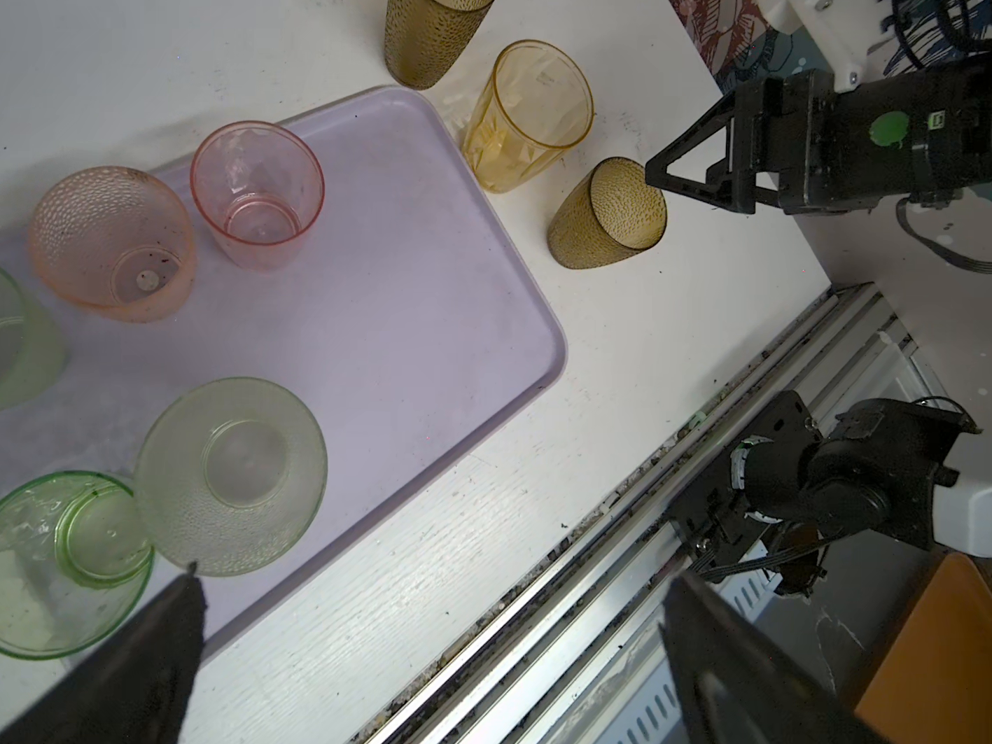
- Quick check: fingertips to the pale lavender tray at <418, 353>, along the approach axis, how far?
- ~10.1 in
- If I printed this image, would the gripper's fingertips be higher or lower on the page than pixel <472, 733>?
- higher
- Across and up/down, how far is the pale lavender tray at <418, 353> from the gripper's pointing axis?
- left by 0.3 in / down by 3.7 in
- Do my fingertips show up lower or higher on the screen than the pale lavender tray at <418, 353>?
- lower
